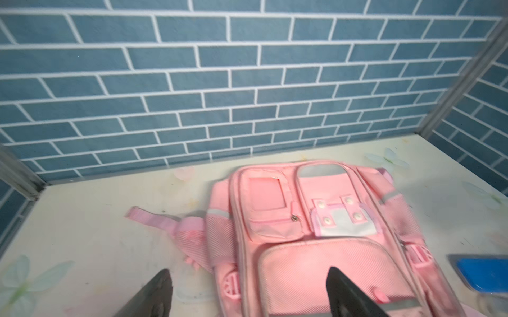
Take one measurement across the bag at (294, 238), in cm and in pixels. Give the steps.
Physical span ≈ 38.4 cm
Edges: (206, 238), (423, 238)
Span in the image = 423 - 206 = 217 px
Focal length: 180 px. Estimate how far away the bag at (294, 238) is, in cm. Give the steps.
Distance from the camera = focal length * physical span / span in the image = 180 * 38.4 / 217 = 31.9 cm
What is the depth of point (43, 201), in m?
0.40
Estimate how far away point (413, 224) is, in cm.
32.7
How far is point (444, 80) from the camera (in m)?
0.53
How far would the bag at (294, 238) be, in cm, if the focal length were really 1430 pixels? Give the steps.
Distance from the camera = focal length * physical span / span in the image = 1430 * 38.4 / 217 = 253.1 cm
